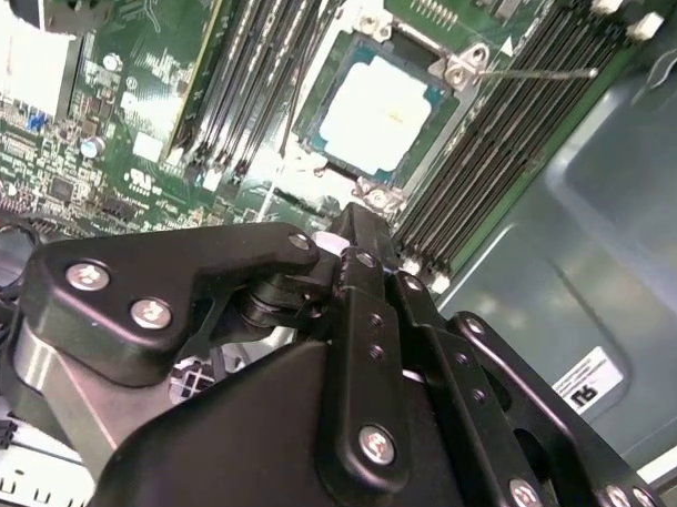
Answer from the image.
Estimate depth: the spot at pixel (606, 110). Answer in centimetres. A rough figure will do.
21
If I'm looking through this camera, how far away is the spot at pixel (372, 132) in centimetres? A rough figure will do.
21
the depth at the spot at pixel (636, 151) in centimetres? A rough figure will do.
19
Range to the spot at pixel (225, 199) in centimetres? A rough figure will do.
24
